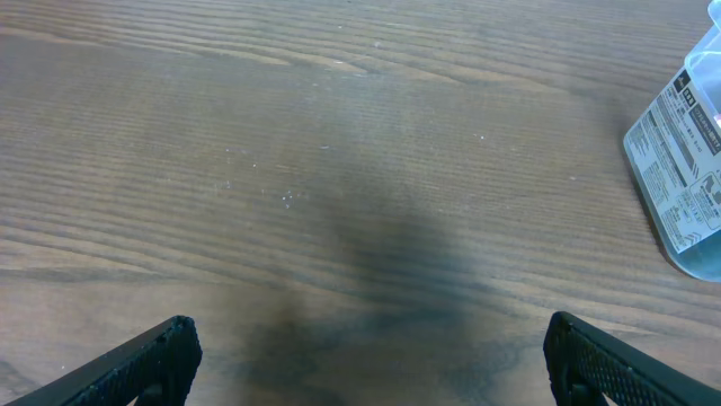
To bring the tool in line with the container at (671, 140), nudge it right.
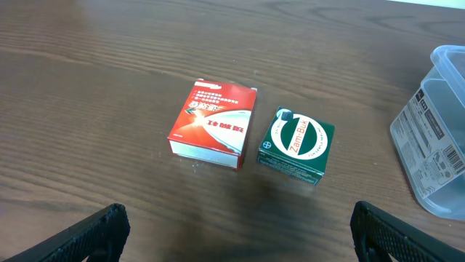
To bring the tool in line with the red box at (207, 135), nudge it left.
